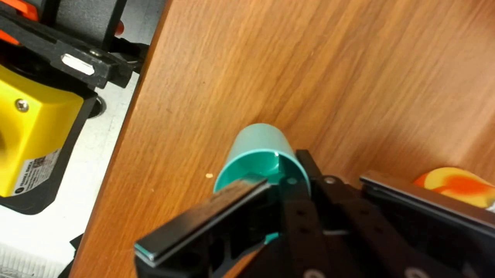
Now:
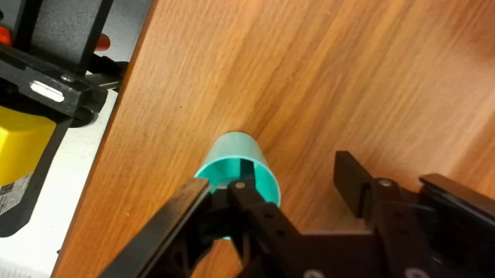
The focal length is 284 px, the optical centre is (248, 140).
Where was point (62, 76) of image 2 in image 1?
[90, 50]
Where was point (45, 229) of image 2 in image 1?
[57, 219]
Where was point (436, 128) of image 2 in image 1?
[457, 101]
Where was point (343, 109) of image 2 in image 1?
[363, 82]
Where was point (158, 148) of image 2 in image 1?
[181, 124]
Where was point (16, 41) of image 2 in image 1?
[42, 18]
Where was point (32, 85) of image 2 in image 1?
[63, 58]
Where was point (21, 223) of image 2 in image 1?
[47, 201]
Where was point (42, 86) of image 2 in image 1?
[73, 59]
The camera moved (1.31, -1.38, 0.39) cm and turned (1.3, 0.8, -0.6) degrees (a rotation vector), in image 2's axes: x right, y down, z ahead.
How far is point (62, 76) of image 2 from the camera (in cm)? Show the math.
In image 1: (90, 50)
Lens distortion: small
Corrected for the turn = (90, 50) rotated by (-1.3, -0.8, 0.6) degrees = (87, 55)
Shift in x = 87 − 62 = 25 px
Pixels from centre = 87 − 248 = -161 px
Depth = (focal length × move right − pixels from centre × move ahead) ÷ shift = (284 × 1.31 − (-161) × 0.39) ÷ 25 = (372.04 − (-62.79)) ÷ 25 = 434.83 ÷ 25 = 17.4 cm
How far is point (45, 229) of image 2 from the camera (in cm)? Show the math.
In image 1: (57, 219)
Lens distortion: small
Corrected for the turn = (57, 219) rotated by (-1.3, -0.8, 0.6) degrees = (49, 225)
Shift in x = 49 − 45 = 4 px, too small to triangulate
Estimated depth ≈ 103.8 cm
